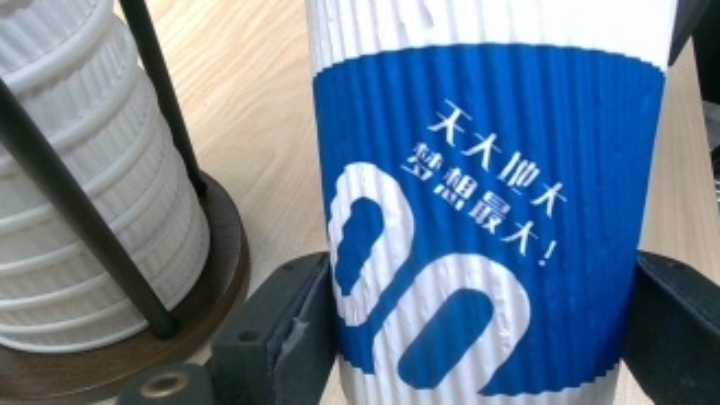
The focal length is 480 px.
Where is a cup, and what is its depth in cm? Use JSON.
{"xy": [489, 90], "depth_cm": 5.6}
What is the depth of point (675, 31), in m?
0.116
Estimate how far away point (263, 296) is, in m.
0.077
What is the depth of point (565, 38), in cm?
5.5
